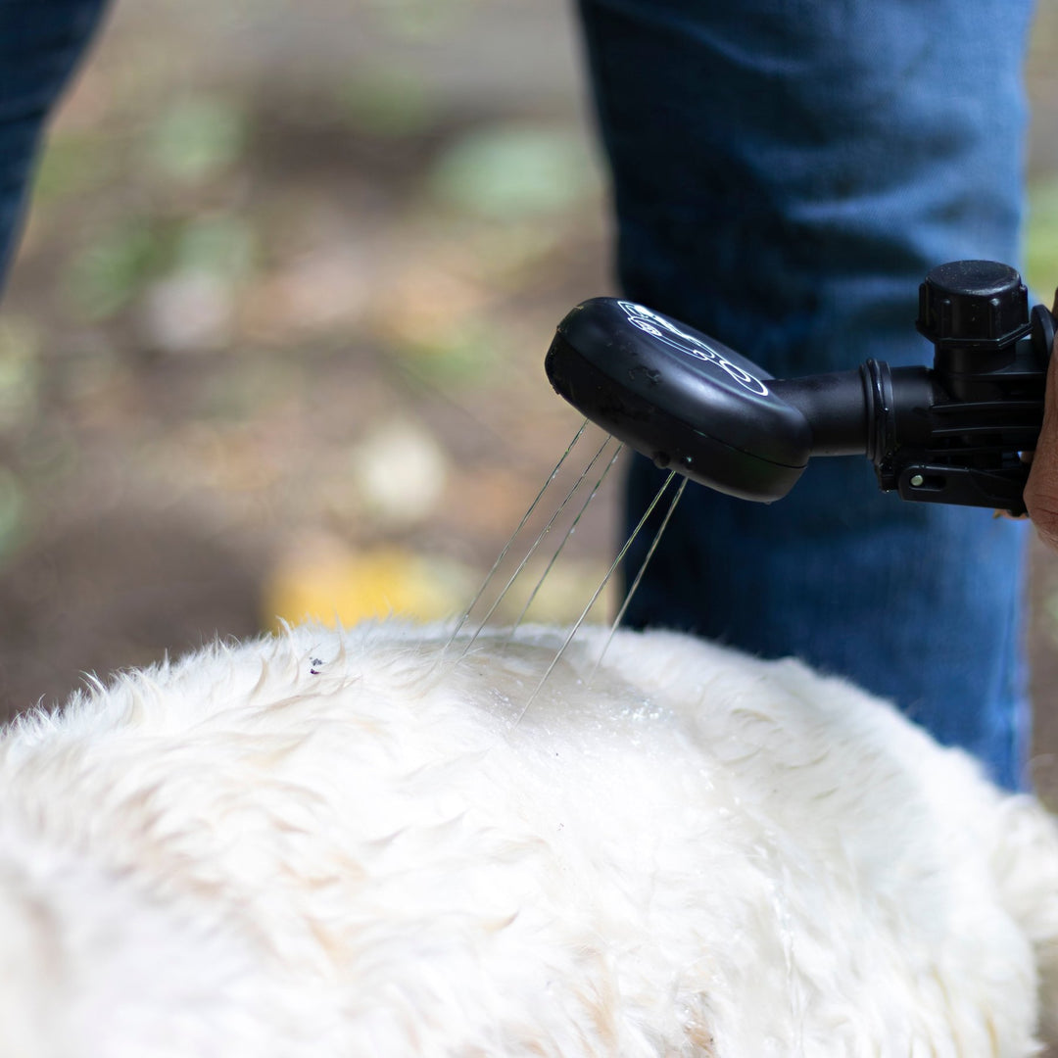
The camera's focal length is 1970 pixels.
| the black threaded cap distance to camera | 664 mm. |
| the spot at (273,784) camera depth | 624 mm. |
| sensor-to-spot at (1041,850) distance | 734 mm. |
